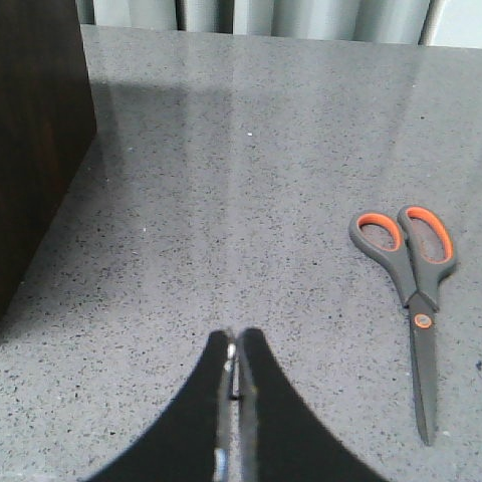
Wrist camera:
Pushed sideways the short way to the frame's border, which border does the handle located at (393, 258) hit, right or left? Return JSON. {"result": "right"}
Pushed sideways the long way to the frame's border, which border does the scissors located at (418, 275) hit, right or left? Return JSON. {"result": "left"}
